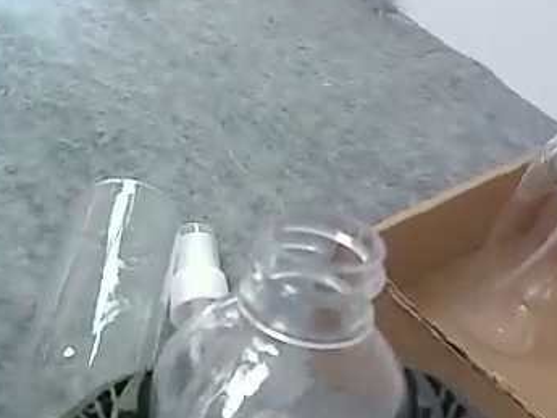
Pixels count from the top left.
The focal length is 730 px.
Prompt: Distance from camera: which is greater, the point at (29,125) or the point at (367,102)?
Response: the point at (367,102)

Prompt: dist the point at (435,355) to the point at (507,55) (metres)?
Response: 0.319 m

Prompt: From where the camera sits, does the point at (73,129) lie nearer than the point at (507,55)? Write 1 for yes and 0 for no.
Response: 1

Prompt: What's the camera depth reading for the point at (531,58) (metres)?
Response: 0.501 m

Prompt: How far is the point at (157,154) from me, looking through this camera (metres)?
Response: 0.348 m

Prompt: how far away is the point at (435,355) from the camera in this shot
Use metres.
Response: 0.254 m

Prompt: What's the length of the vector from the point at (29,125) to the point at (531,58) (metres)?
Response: 0.336 m

